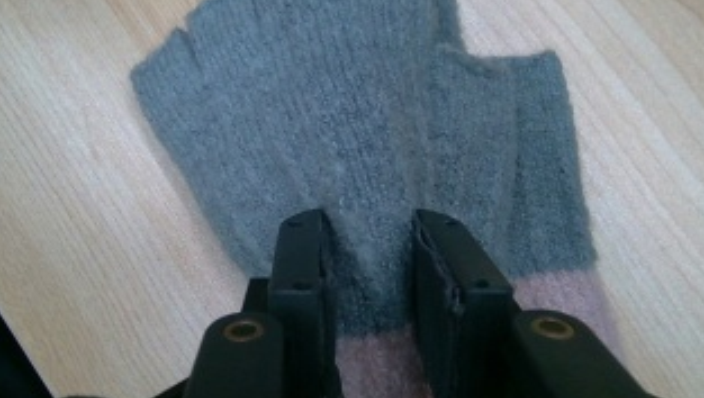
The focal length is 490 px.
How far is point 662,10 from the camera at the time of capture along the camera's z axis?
0.152 m

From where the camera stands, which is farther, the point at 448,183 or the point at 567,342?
the point at 448,183

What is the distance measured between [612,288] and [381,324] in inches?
3.41

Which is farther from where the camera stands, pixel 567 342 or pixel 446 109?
pixel 446 109

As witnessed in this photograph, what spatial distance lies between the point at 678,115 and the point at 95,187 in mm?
177

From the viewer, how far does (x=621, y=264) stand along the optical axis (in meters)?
0.147

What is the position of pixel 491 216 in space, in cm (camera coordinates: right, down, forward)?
(3.4, 0.4, 12.1)

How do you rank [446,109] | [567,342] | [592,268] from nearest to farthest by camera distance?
[567,342] → [446,109] → [592,268]

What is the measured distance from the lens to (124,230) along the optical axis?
14.7cm

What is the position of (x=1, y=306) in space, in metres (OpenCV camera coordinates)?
(-0.110, 0.034, 0.145)

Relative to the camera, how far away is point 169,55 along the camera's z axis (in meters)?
0.124

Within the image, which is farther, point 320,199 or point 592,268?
point 592,268

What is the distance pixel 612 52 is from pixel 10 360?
0.219m

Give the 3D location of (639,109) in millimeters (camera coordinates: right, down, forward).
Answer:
(85, -27, 150)

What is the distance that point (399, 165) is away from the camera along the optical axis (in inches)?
3.80

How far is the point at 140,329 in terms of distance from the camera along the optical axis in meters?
0.145

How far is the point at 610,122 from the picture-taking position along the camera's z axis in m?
0.150

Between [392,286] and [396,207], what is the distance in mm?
15

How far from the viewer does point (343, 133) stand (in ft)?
0.319

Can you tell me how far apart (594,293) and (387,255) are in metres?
0.079

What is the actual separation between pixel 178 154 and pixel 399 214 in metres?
0.064

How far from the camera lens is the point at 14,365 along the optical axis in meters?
0.158

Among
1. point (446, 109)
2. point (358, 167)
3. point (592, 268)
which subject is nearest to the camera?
point (358, 167)
